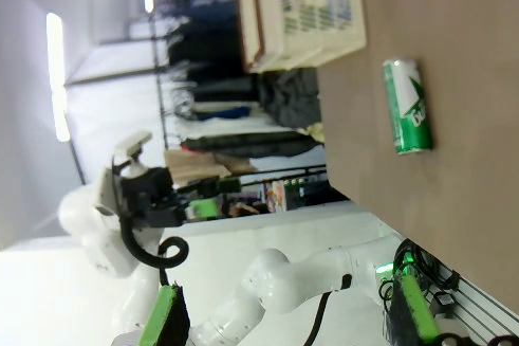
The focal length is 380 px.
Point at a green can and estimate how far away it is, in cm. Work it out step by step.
Pixel: (408, 105)
Edge pixels: (389, 108), (425, 102)
Span in pixels = √((425 − 389)² + (108 − 102)²) = 36 px
Real span ≈ 5.0 cm
Distance from the camera = focal length × real span / span in pixels = 380 × 5.0 / 36 = 52.8 cm
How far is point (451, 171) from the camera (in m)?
0.459
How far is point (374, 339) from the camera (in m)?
1.193
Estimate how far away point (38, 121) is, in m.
2.297
